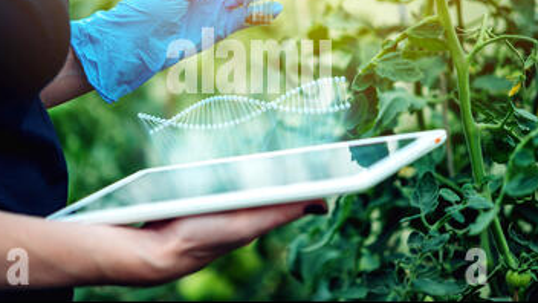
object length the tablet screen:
21.5 centimetres
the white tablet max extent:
23.5 centimetres
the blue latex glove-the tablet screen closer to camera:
the tablet screen
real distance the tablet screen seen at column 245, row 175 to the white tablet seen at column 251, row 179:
1.5 centimetres
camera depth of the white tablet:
53.7 centimetres
